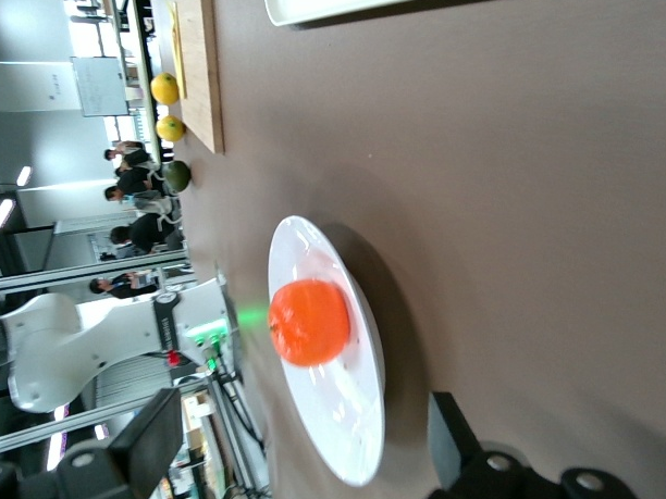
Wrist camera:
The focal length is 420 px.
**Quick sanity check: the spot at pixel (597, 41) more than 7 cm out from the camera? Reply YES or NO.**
YES

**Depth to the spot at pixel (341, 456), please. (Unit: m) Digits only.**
0.332

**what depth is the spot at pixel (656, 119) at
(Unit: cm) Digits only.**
12.8

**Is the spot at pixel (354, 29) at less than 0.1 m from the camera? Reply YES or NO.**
NO

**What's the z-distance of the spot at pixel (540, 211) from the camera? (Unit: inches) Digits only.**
6.7

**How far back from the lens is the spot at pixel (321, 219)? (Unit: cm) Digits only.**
37.6

